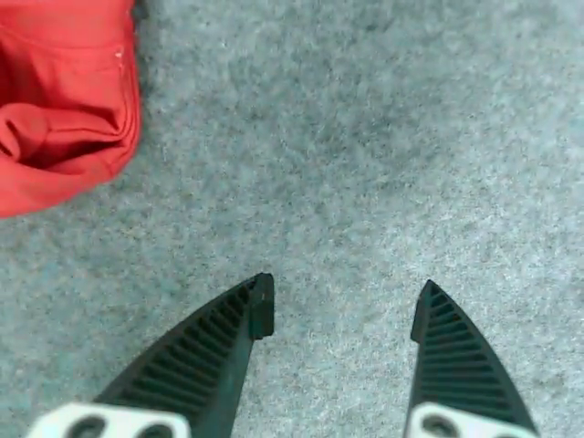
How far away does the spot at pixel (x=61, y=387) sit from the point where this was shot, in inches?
Roughly 6.6 in from the viewpoint.
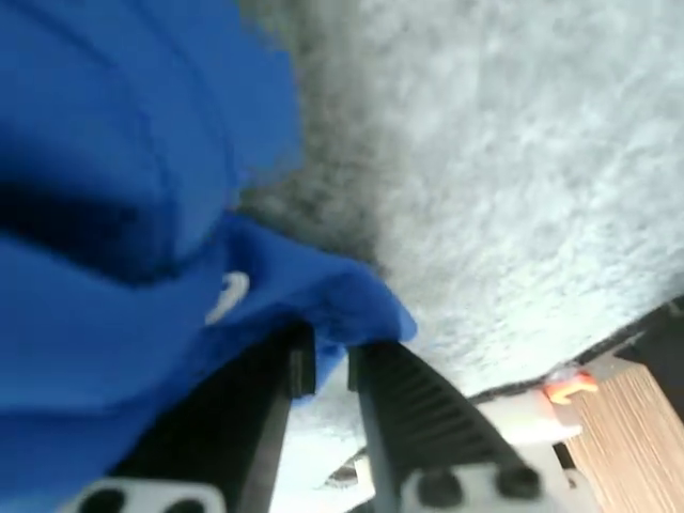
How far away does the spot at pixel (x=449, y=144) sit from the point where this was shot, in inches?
Roughly 3.3 in from the viewpoint.
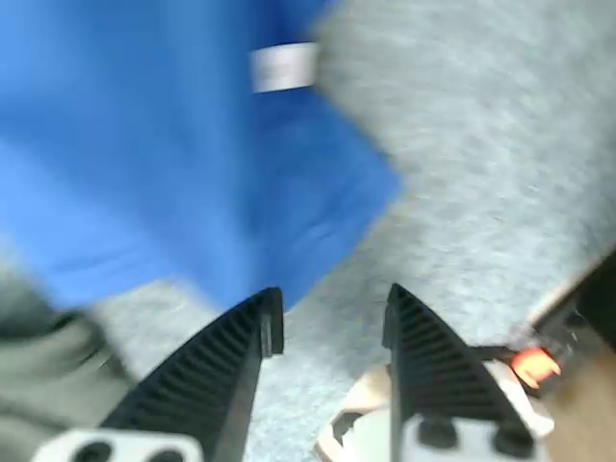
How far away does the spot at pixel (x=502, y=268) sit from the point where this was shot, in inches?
Roughly 7.9 in from the viewpoint.
